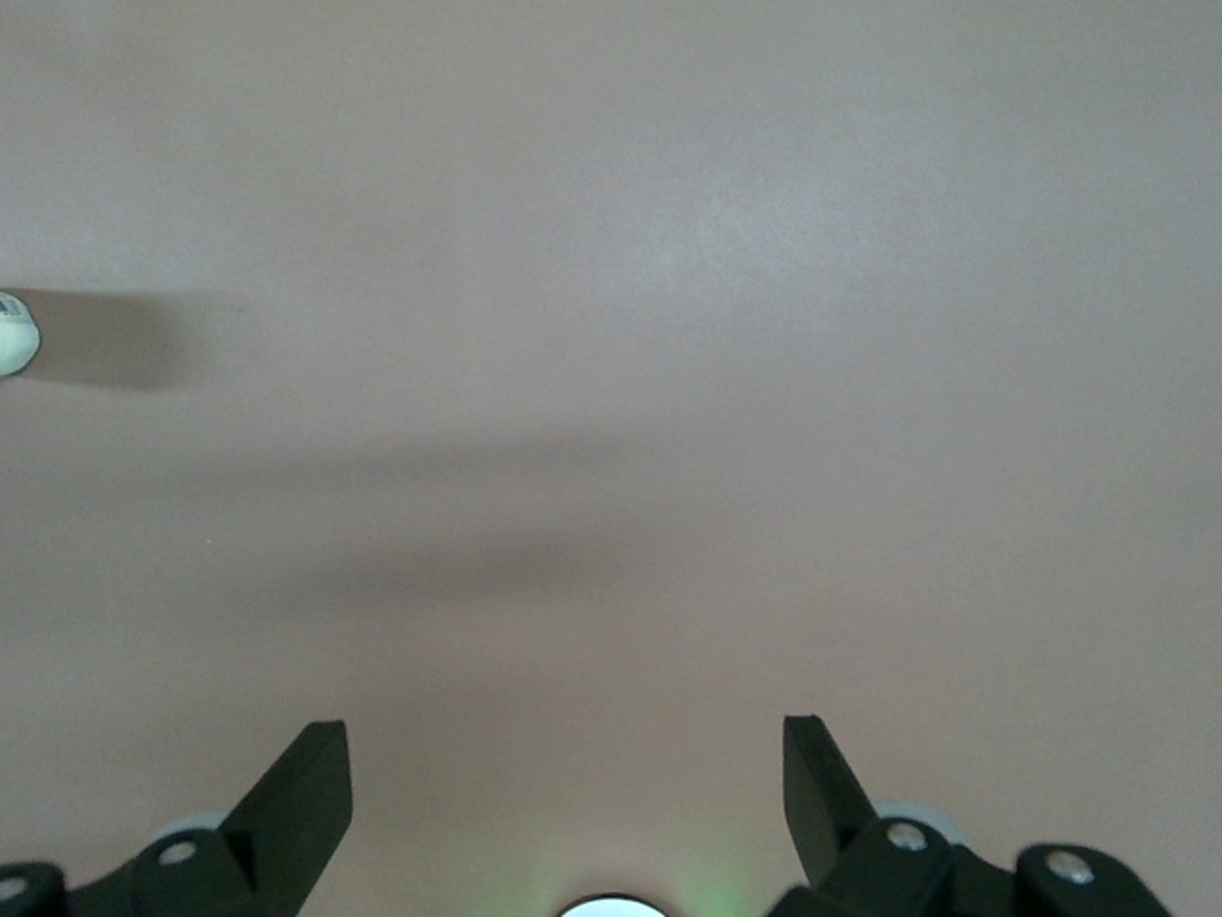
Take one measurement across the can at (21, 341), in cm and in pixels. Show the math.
Real size ~ 5.9 cm
Edges: (21, 300), (21, 371)
Apparent size = 371 - 300 = 71 px
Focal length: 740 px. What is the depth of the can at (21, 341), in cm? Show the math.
Depth = focal length * real size / apparent size = 740 * 5.9 / 71 = 61.5 cm
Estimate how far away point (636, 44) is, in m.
0.564
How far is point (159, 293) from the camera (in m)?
0.614
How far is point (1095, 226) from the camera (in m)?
0.580
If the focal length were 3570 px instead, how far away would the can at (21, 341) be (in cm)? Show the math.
Depth = focal length * real size / apparent size = 3570 * 5.9 / 71 = 296.7 cm
